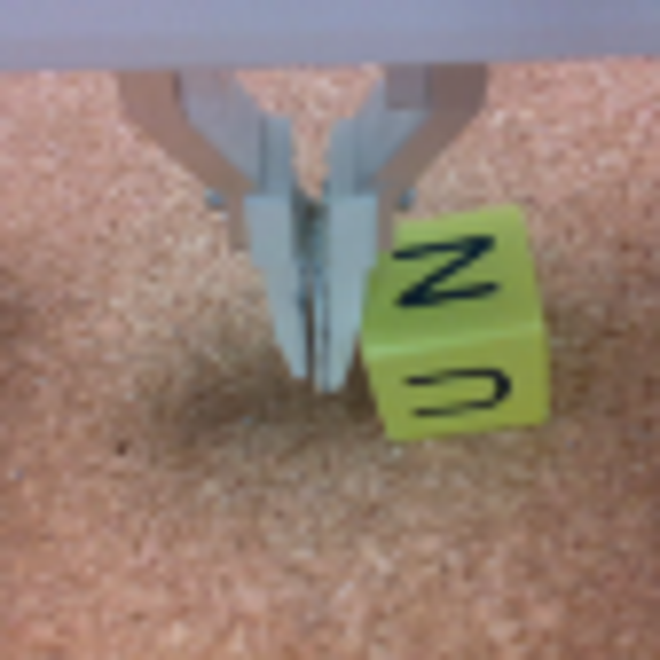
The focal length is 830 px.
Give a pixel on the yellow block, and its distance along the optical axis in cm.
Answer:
(451,326), 21.2 cm

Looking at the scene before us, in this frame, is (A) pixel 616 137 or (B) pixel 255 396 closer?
(B) pixel 255 396

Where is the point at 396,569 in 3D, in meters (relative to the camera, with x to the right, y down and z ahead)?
(0.012, 0.048, 0.167)

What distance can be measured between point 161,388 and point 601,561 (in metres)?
0.110

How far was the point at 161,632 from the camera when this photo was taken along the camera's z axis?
17.1cm

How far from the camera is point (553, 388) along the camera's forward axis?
0.182m

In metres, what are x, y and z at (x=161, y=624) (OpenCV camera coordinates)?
(-0.036, 0.061, 0.172)

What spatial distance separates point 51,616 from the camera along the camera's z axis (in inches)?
7.04

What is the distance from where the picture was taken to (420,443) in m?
0.181

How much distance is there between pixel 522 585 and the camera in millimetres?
159

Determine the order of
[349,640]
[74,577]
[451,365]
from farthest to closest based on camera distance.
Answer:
[451,365] → [74,577] → [349,640]

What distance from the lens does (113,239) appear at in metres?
0.242

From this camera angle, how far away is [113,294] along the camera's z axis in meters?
0.229

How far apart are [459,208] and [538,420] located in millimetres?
70

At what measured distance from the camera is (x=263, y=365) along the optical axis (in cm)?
20.4

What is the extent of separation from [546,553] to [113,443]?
4.07 inches

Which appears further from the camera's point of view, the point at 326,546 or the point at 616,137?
the point at 616,137

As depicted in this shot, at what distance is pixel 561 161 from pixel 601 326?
0.055m
